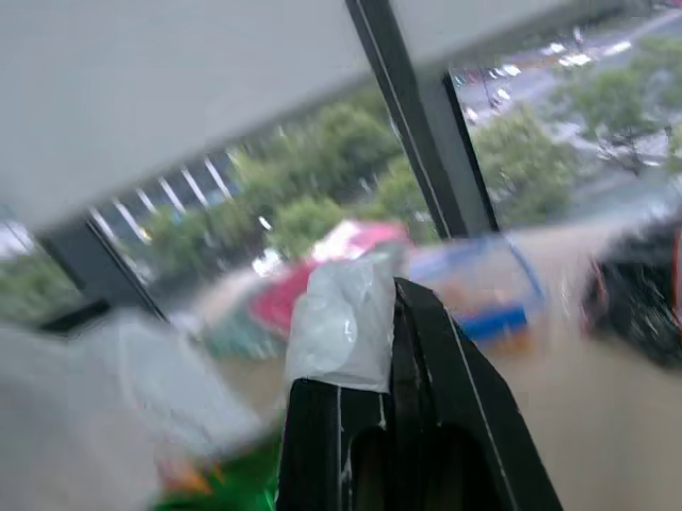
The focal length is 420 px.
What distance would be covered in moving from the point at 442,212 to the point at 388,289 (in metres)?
0.781

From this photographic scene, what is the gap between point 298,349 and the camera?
70 mm

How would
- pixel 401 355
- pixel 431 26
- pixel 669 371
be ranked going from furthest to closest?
pixel 431 26
pixel 669 371
pixel 401 355

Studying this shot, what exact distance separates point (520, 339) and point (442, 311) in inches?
15.49

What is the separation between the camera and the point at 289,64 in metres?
0.789

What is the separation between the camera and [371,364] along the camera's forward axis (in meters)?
0.067

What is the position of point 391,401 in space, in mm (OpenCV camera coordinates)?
(9, 22, 64)

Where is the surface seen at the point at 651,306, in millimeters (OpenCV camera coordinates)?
(264, 42, 347)

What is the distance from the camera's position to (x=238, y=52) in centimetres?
78.7

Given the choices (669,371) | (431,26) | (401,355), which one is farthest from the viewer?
(431,26)

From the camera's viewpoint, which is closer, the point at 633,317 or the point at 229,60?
the point at 633,317

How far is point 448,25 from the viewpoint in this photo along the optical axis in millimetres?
707

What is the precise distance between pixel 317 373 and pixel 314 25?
81.2 cm

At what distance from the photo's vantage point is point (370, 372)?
0.215ft

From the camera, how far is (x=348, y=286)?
0.267ft

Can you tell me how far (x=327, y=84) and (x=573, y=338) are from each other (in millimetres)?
620

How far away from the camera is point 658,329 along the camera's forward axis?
33.9 cm

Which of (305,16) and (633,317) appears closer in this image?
(633,317)

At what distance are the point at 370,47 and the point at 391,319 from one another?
770 mm

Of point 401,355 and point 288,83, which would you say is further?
point 288,83

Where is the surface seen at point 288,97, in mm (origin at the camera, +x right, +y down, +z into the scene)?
(-91, -309, 818)

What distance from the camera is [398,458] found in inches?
2.43
